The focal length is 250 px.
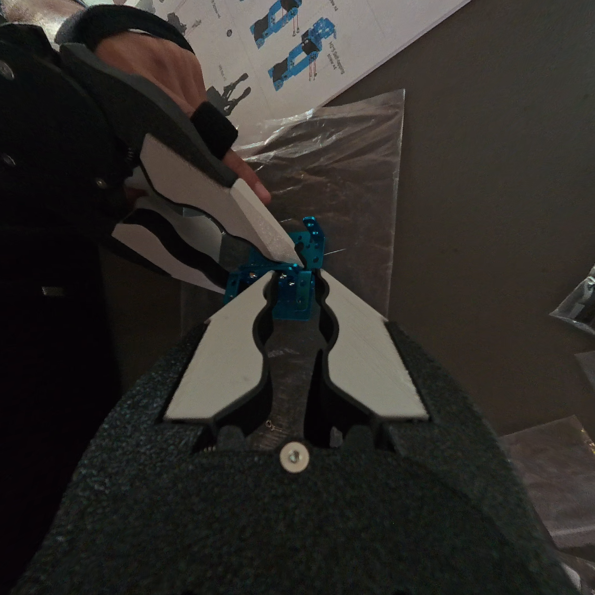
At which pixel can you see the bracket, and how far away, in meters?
(293, 299), 0.158 meters

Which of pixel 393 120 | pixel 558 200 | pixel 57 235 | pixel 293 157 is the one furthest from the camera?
pixel 57 235

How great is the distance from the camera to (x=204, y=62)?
0.690ft

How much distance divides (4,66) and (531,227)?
247 mm

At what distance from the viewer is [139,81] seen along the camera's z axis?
0.336ft

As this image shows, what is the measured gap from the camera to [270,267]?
153 millimetres

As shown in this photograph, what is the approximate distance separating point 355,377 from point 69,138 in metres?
0.156

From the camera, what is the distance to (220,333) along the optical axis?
0.293 feet

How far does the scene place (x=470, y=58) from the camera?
144 mm

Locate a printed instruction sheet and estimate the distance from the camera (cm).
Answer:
[289,41], 18.3 cm

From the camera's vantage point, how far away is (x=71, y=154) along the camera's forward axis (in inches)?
4.57

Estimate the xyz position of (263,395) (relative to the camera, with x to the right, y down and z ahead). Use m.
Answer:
(-0.010, 0.028, 0.072)

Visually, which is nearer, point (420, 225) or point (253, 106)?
point (420, 225)

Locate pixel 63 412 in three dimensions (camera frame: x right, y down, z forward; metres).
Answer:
(-0.207, 0.102, 0.221)

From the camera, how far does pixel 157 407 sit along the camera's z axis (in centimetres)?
6.5

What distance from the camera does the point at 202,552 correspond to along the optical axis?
0.131 ft

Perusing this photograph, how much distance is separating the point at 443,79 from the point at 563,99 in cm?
6.1

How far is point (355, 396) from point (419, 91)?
0.611 ft

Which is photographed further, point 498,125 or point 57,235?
point 57,235
